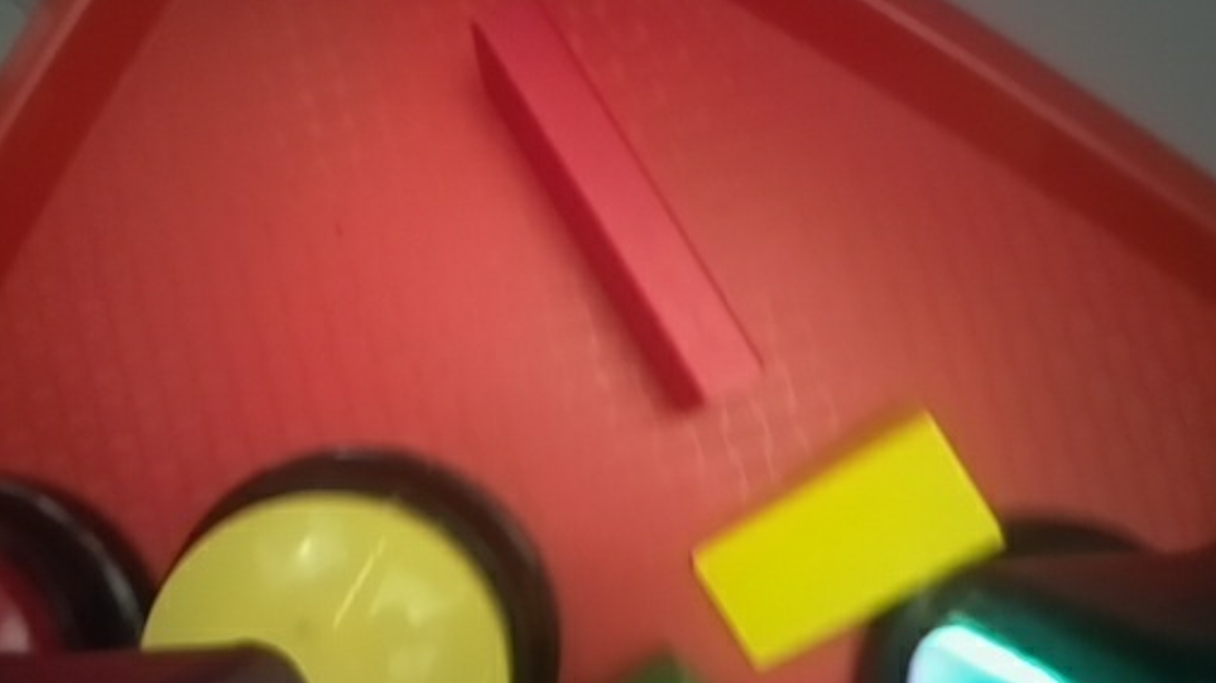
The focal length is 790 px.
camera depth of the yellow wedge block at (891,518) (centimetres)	17
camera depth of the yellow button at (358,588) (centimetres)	14
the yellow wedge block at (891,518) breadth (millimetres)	31
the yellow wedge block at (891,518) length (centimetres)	6
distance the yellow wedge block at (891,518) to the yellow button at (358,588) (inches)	4
